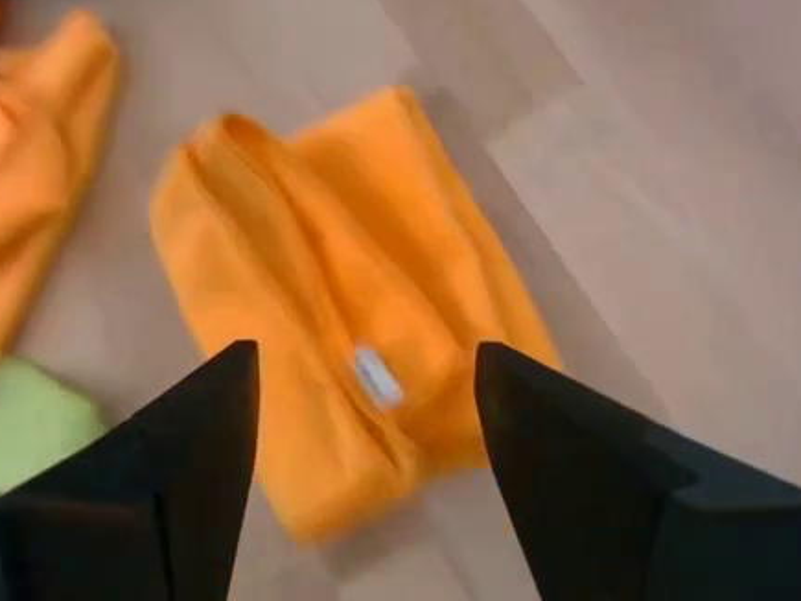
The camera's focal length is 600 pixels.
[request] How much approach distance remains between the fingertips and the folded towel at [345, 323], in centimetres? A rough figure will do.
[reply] 11 cm
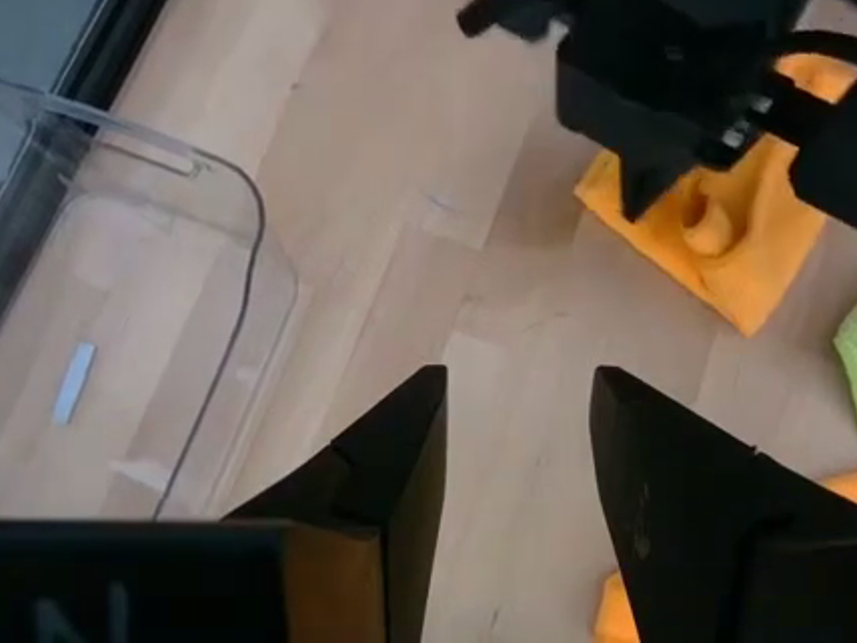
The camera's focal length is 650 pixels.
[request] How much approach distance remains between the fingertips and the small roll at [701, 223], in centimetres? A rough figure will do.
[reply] 24 cm
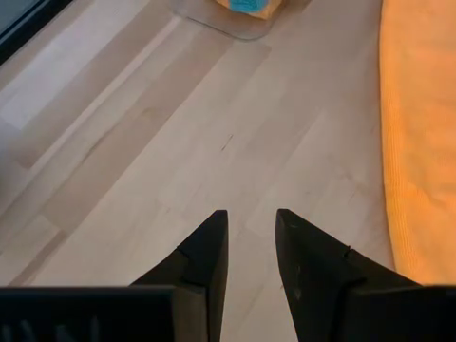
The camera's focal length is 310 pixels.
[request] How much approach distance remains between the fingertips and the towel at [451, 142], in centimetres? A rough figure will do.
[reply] 22 cm
